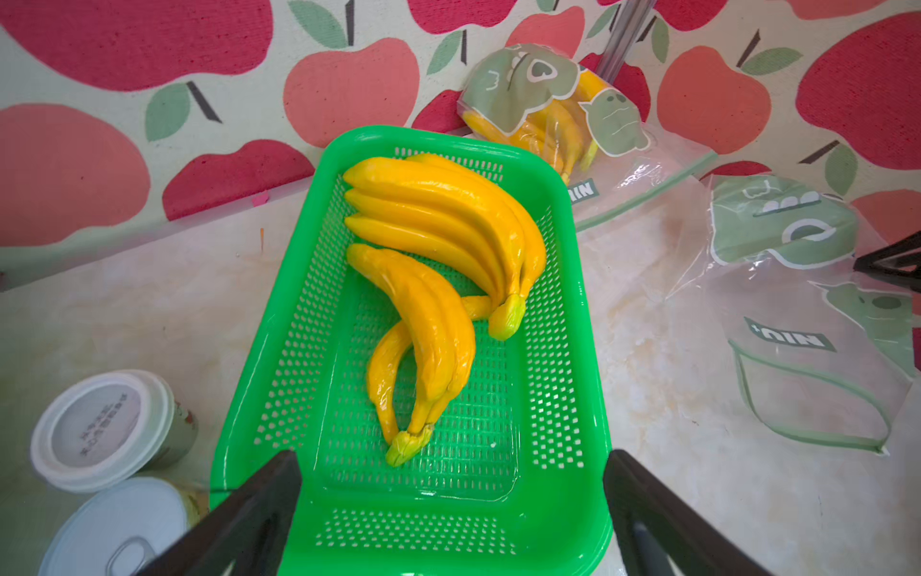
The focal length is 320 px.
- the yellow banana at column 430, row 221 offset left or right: left 27 millimetres
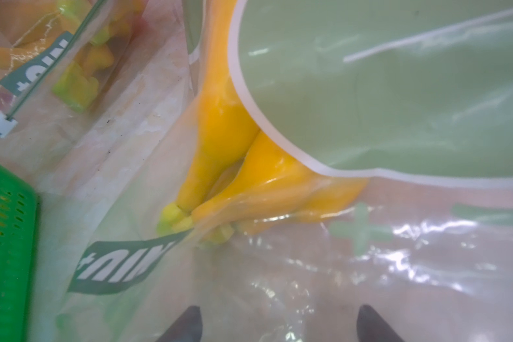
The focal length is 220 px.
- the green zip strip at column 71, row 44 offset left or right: left 171 millimetres
